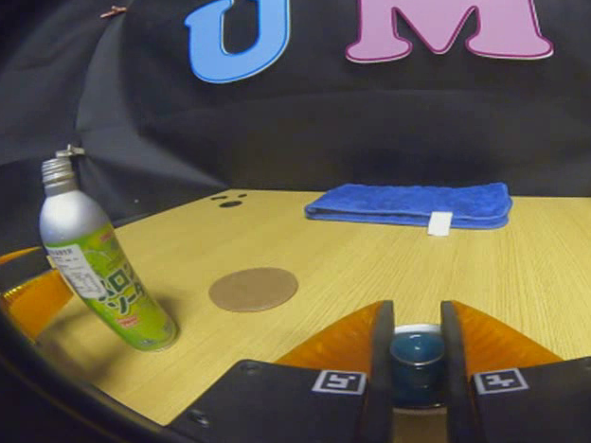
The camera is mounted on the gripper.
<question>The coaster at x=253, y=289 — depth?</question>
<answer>32 centimetres</answer>
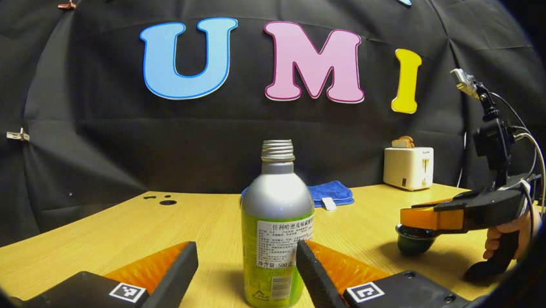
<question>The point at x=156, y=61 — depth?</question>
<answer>51 centimetres</answer>
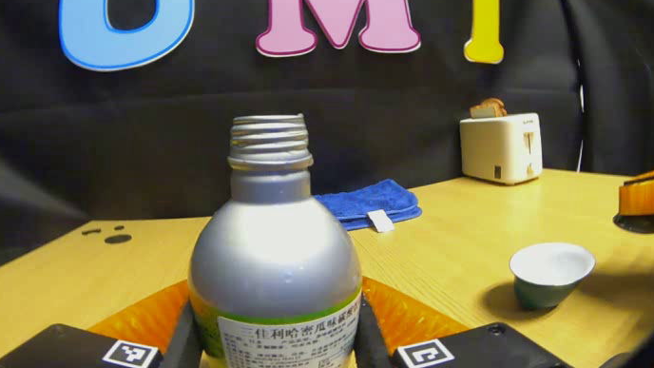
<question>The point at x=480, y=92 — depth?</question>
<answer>71 centimetres</answer>
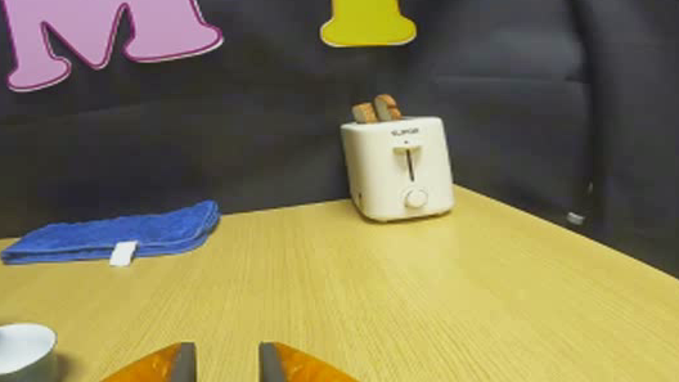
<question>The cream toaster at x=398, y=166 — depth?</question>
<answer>52 centimetres</answer>
